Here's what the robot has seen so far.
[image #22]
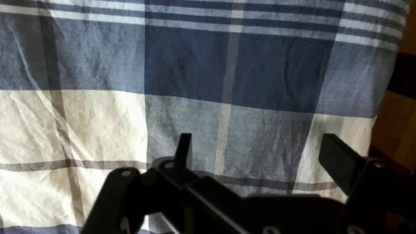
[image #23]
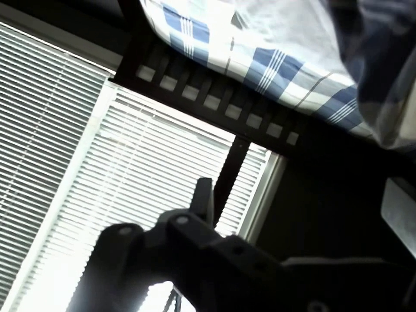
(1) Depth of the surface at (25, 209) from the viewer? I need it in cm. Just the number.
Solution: 147.3
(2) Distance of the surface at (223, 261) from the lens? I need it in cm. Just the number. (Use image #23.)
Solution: 8.7
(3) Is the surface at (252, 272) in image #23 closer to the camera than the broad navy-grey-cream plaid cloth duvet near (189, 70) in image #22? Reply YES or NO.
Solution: YES
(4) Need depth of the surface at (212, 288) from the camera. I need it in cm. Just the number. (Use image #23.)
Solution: 9.8
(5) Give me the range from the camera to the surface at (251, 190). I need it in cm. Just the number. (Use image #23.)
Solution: 151.5
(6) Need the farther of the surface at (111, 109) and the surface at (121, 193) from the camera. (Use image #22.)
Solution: surface at (111, 109)
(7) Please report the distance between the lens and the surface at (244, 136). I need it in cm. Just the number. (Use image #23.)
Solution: 146.5
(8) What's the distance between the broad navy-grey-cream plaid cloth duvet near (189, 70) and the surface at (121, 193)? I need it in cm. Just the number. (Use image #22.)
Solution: 13.9
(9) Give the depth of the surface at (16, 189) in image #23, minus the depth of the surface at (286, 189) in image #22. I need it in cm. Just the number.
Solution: 122.9
